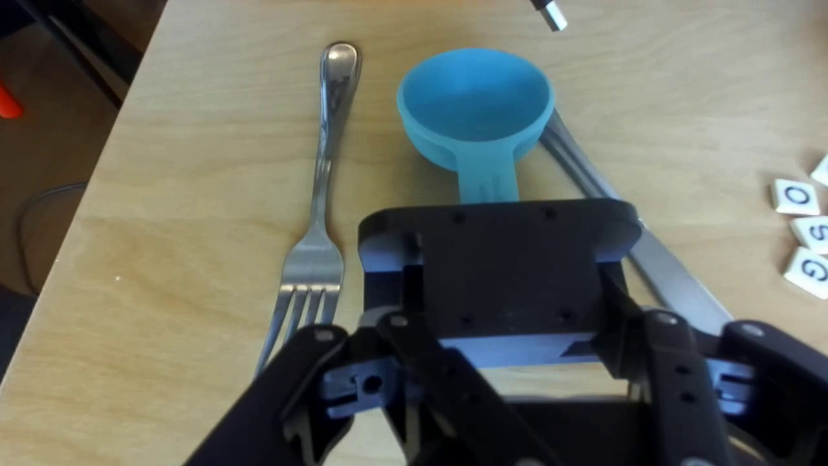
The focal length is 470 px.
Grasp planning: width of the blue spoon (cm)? 6.6 cm
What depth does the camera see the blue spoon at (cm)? 23.6 cm
